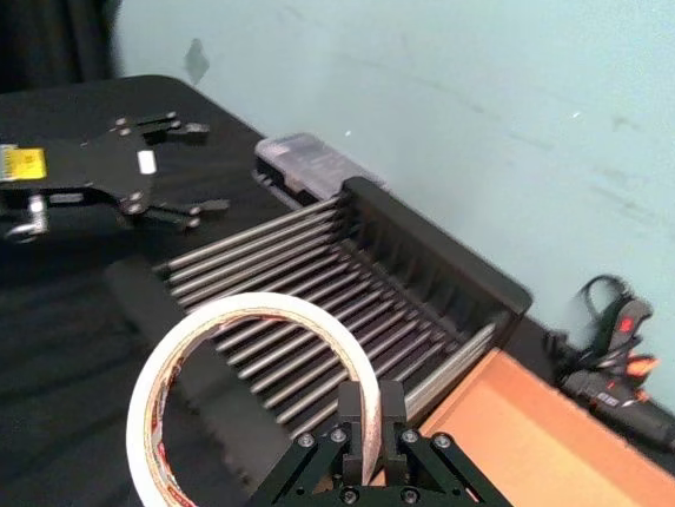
Give the depth of pixel <584, 361> relative to the camera.
Answer:
Seen from the camera, pixel <584, 361> lies at a depth of 40.0 cm.
How far back from the lens is pixel <207, 257>?
Answer:
Pixel <207, 257> lies at roughly 38.8 cm from the camera.
Is pixel <478, 12> located more distant from the camera compared to pixel <415, 413>? Reply YES or NO.
Answer:
YES
Guess how far pixel <660, 430> is from the lens.
Answer:
Looking through the camera, pixel <660, 430> is about 37.9 cm away.
